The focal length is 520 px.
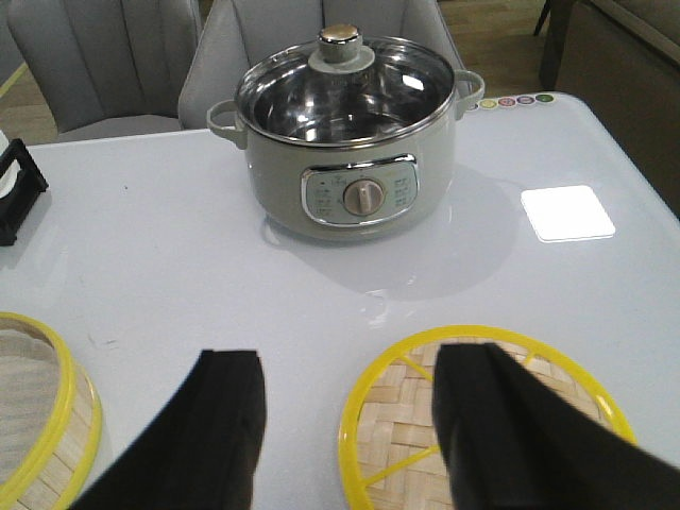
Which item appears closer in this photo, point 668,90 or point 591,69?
point 668,90

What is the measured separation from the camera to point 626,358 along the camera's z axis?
0.465 m

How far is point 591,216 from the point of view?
0.599 metres

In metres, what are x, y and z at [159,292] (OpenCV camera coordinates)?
(-0.190, 0.054, 0.565)

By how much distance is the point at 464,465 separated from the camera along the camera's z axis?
0.086 m

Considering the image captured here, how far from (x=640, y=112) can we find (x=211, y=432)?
1.440 metres

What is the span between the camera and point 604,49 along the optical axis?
54.71 inches

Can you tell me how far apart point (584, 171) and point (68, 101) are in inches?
50.88

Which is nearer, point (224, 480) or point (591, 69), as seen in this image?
point (224, 480)

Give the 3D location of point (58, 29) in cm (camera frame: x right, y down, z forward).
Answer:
(-68.8, -52.9, 130.7)

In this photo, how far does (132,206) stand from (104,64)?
895mm

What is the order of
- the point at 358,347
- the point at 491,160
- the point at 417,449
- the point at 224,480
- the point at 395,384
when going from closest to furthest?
the point at 224,480
the point at 417,449
the point at 395,384
the point at 358,347
the point at 491,160

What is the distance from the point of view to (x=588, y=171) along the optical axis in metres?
0.659

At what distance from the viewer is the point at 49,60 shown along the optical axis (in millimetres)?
1323

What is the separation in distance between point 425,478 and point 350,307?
7.65 inches

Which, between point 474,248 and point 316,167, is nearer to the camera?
point 316,167

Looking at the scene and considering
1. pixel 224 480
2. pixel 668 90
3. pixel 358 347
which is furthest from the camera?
pixel 668 90

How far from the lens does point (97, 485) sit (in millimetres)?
73

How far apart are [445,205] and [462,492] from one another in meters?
0.564

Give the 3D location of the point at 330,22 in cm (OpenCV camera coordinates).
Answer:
(-1.0, -37.7, 90.2)

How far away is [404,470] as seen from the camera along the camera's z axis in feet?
1.243

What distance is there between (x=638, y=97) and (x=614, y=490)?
143.5cm

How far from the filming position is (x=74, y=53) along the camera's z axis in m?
1.355
